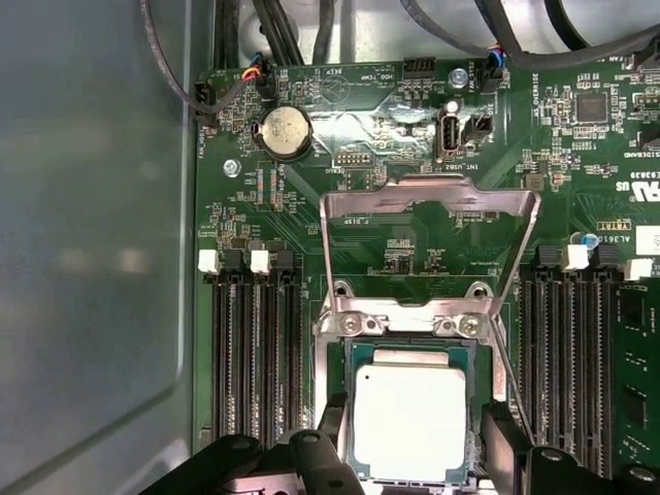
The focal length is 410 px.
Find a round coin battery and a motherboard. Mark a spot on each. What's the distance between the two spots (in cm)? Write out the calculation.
Round coin battery: at (285, 133), depth: about 16.6 cm
Motherboard: at (340, 93), depth: about 17.0 cm
Gap across the image: about 2.9 cm
Depth gap = 17.0 - 16.6 = 0.4 cm
Straight-line distance = sqrt(gap across the image^2 + depth gap^2) = sqrt(2.9^2 + 0.4^2) = 2.9 cm
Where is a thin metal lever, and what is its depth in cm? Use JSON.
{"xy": [514, 372], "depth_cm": 15.8}
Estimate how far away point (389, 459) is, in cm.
15.8
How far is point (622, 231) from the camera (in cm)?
15.7
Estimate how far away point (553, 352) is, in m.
0.156
